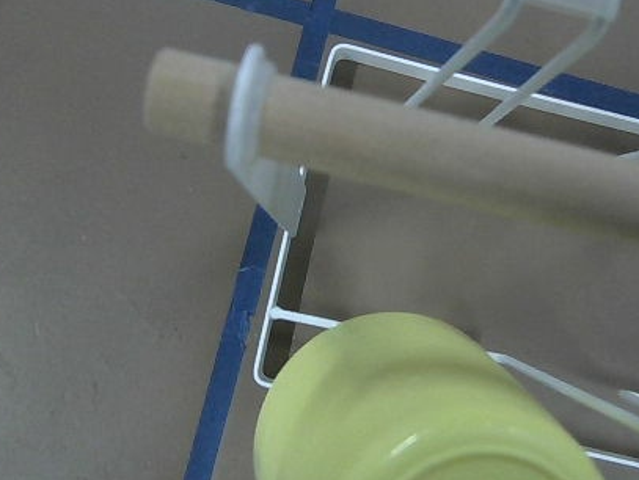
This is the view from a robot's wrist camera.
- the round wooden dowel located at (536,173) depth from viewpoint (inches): 4.3
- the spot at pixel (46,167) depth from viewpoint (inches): 11.4
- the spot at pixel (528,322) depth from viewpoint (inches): 11.0
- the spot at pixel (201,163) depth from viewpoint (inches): 11.3
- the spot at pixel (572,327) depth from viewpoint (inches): 11.0
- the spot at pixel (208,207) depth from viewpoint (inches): 11.3
